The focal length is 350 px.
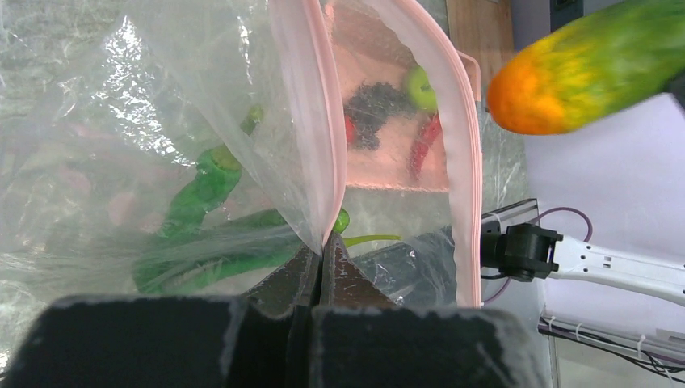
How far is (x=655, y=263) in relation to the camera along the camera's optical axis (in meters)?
0.473

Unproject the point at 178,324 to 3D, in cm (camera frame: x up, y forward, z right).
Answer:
(-1.2, 3.2, -1.5)

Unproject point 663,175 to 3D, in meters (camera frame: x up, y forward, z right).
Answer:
(0.037, 0.625, 0.584)

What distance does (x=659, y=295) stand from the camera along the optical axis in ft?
1.540

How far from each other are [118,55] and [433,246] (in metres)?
0.501

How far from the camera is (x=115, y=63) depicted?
0.318m

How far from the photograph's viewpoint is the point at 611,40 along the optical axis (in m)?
0.178

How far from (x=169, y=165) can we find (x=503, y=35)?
0.726 metres

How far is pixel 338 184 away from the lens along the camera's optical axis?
135mm

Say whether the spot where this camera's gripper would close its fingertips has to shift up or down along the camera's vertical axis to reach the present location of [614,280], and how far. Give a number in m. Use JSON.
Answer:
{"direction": "down", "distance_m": 0.102}

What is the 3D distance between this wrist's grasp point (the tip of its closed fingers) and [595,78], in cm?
16.8

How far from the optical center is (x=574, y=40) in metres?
0.188

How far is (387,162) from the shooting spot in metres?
0.516

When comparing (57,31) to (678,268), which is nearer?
(57,31)

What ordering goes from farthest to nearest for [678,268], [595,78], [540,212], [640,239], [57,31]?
[540,212], [640,239], [678,268], [57,31], [595,78]

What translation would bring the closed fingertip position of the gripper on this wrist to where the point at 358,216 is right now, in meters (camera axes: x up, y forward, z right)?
(-0.011, 0.345, 0.030)

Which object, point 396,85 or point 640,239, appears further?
point 640,239

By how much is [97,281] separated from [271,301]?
304 millimetres

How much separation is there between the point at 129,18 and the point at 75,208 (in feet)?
0.603

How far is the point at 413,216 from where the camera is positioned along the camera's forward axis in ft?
1.852

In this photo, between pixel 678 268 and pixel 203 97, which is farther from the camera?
pixel 678 268

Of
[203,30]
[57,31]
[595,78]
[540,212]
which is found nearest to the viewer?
[595,78]

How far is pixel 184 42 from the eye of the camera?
0.348 meters

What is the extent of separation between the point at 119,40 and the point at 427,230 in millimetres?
483

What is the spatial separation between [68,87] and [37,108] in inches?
1.15

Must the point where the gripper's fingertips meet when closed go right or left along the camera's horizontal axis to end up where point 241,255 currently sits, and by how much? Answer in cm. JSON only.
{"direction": "left", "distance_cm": 9.4}

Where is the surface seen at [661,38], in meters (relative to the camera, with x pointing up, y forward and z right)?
(0.078, 0.171, 0.158)
